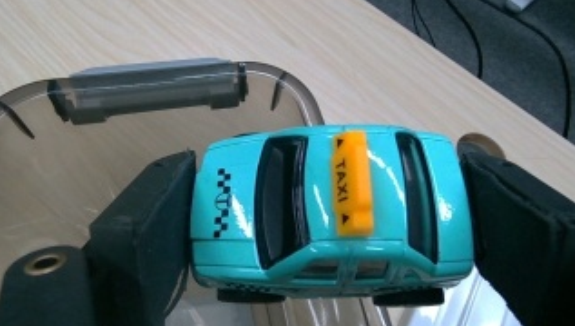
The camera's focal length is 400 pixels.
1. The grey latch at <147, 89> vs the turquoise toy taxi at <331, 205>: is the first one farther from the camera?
yes
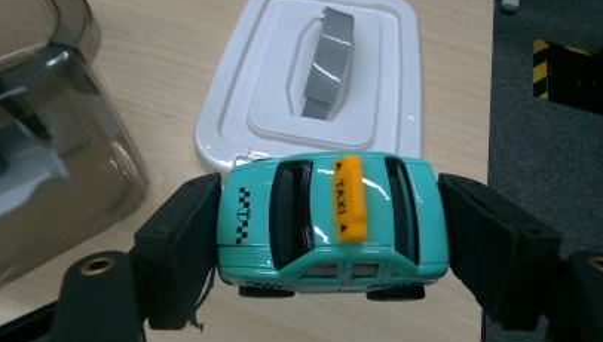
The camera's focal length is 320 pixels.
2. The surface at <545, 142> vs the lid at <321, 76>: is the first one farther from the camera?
yes
